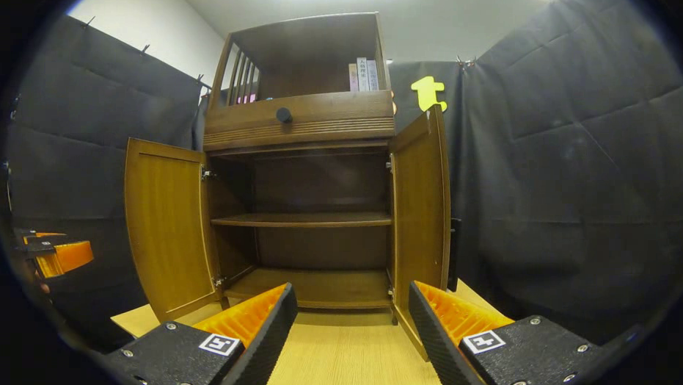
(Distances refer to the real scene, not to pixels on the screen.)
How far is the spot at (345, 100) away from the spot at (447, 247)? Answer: 49.4 cm
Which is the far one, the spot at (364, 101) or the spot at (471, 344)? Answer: The spot at (364, 101)
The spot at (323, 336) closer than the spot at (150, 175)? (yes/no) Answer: No
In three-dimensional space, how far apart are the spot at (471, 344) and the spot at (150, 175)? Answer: 62.3 cm
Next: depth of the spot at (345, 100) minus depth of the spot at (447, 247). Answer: 29.6 cm
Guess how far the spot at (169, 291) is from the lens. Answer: 42.5 cm
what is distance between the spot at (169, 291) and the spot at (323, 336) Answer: 44.0 cm
